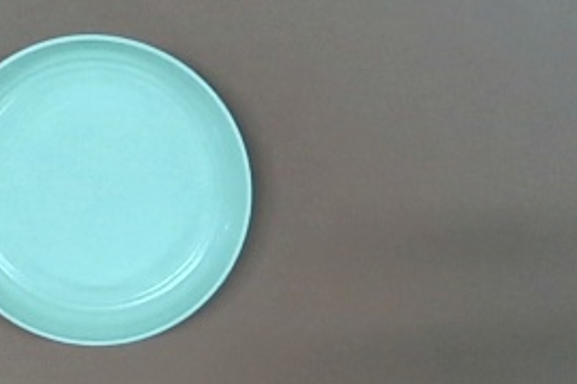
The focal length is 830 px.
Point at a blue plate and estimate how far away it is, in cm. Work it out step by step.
Location: (95, 166)
Opposite edges: (93, 35), (93, 344)
Size in the image = 344 - 35 = 309 px
Real size ≈ 19.9 cm
Distance = focal length · real size / size in the image = 830 · 19.9 / 309 = 53.5 cm
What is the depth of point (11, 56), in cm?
50.0
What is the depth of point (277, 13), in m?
0.521
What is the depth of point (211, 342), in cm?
57.8
